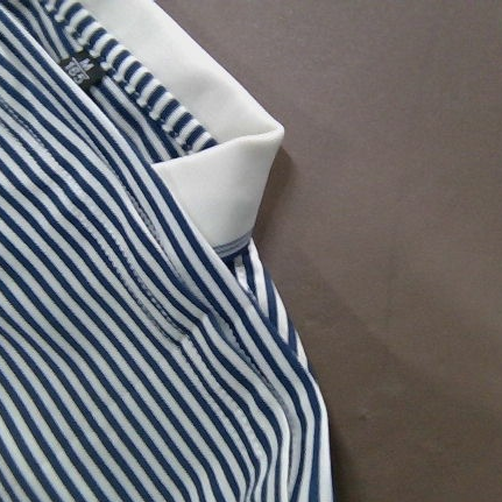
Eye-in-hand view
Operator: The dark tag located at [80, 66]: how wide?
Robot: about 1.2 centimetres
